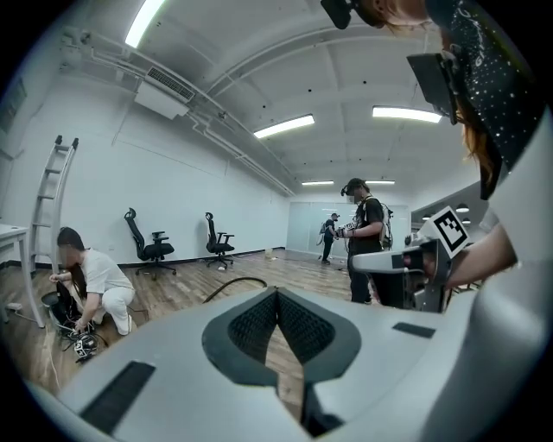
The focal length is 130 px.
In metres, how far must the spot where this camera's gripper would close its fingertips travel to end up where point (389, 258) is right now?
0.164

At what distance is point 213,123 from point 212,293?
136.07 inches

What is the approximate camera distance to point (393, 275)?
16.2cm

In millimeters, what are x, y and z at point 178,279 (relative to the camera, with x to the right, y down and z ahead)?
(-1638, 971, 1779)

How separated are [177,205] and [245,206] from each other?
222.4 centimetres

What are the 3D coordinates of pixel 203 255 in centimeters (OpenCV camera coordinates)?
(-185.7, 88.3, 302.3)

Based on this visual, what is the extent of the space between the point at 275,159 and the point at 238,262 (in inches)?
157.46

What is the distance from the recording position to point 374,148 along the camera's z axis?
3.393 meters

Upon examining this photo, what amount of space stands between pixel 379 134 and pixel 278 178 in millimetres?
4084

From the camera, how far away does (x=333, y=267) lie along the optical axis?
3.733 m

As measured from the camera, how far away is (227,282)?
200.4cm

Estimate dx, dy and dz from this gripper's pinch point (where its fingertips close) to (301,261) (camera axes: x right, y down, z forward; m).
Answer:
(0.871, 1.310, 4.204)

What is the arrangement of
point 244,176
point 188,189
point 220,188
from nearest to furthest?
point 188,189 → point 220,188 → point 244,176

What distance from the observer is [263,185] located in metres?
5.115

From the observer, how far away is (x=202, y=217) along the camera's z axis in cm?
298.6

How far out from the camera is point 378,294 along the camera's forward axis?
18.1 cm

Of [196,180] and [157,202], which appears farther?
[196,180]

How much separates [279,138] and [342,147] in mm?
2145

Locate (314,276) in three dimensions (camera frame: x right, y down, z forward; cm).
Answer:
(87.6, 128.5, 283.0)

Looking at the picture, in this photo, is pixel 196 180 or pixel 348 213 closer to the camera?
pixel 196 180

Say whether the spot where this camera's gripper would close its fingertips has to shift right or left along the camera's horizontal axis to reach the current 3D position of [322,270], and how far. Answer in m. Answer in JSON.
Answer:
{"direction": "right", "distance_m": 1.255}

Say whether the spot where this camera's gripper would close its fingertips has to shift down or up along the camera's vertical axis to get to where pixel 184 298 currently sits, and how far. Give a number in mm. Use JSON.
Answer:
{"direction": "down", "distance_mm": 935}

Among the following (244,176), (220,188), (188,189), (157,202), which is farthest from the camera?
(244,176)

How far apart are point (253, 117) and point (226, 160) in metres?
1.412

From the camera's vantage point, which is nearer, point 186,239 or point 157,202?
point 157,202

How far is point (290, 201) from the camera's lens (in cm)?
706.9

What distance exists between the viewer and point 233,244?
12.903ft
